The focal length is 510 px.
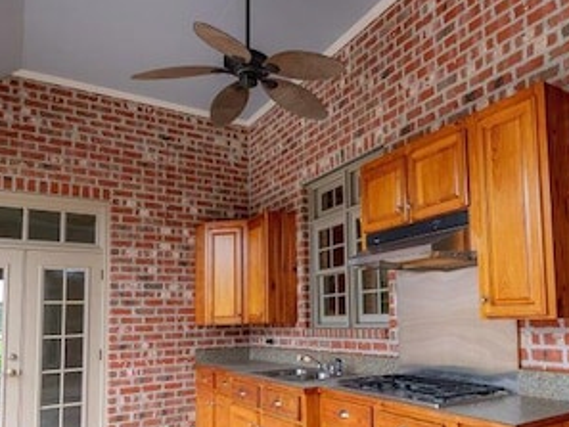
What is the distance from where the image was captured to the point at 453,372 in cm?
287

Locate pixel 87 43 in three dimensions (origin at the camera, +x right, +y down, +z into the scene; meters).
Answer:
(-1.53, -1.34, 4.74)

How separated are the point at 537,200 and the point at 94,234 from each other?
4.41 m

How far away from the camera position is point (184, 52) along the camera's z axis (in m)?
4.77

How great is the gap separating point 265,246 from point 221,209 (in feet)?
3.94

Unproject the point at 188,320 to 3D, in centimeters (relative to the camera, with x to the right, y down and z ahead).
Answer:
(-96, 116, 550)

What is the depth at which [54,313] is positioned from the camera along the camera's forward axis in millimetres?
5122

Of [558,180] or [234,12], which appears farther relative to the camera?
[234,12]

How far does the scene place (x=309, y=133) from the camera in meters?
4.89

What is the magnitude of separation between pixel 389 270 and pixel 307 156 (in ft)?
5.53

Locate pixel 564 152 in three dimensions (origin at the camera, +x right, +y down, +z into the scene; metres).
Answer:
(1.30, -0.29, 2.20)

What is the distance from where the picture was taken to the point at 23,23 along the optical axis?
4.46 metres

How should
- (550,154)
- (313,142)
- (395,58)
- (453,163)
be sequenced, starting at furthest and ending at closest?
(313,142) → (395,58) → (453,163) → (550,154)

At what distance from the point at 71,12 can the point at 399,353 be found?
345cm

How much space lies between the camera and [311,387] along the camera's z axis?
120 inches

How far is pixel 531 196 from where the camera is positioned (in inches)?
85.4

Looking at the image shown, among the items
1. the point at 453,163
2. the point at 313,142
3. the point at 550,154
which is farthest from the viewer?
the point at 313,142

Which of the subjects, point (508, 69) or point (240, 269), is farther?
point (240, 269)

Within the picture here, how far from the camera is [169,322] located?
5422mm

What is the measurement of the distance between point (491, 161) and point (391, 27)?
70.8 inches

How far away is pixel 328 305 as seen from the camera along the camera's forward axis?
4.56m

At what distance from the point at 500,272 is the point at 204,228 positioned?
366cm

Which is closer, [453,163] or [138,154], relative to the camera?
[453,163]
